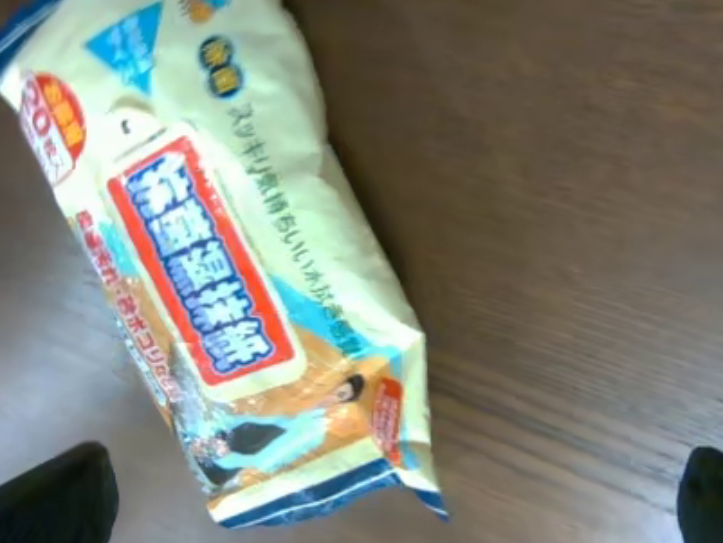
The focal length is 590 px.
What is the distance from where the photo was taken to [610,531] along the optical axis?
0.718 ft

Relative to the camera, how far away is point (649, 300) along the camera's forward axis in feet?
0.634

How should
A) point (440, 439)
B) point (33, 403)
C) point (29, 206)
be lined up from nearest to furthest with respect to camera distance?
point (440, 439)
point (29, 206)
point (33, 403)

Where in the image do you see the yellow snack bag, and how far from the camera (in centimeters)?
(229, 282), 20.8 centimeters

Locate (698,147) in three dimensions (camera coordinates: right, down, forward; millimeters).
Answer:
(106, -39, 177)

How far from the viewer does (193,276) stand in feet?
0.693

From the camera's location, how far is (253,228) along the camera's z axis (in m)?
0.199

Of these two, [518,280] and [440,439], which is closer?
[518,280]

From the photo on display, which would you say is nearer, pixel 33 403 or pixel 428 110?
pixel 428 110

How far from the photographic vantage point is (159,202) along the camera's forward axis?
0.207m

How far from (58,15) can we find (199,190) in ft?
0.272

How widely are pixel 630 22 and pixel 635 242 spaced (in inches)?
2.76

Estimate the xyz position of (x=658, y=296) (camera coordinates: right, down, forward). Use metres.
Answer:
(0.101, 0.009, 0.192)

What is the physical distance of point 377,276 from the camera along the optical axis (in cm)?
20.3

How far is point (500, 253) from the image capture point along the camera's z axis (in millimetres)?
209

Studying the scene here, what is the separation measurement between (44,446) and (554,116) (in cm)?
31.2

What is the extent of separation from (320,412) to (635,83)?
15.6 cm

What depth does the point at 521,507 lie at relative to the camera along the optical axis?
0.757 feet
